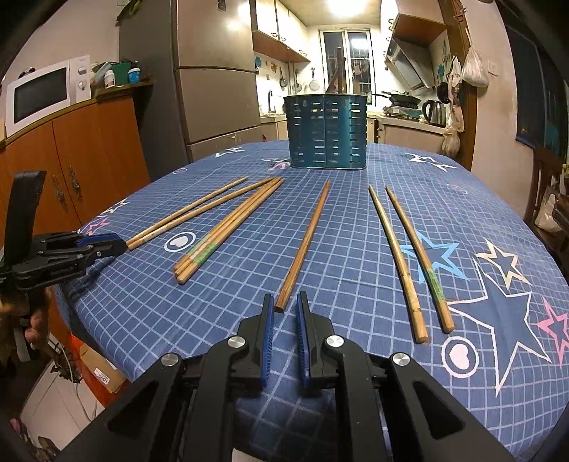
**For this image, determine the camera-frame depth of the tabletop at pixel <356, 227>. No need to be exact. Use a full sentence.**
The tabletop at pixel <356, 227> appears at a camera distance of 8 in.

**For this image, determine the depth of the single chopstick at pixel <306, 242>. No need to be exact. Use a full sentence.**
The single chopstick at pixel <306, 242> appears at a camera distance of 7 in.

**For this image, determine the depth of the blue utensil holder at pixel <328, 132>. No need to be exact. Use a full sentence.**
The blue utensil holder at pixel <328, 132> appears at a camera distance of 13 in.

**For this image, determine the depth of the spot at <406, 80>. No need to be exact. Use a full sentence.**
The spot at <406, 80> appears at a camera distance of 68 in.

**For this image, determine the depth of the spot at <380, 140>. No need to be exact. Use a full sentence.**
The spot at <380, 140> appears at a camera distance of 63 in.

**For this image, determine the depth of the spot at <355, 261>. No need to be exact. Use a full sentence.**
The spot at <355, 261> appears at a camera distance of 6 in.

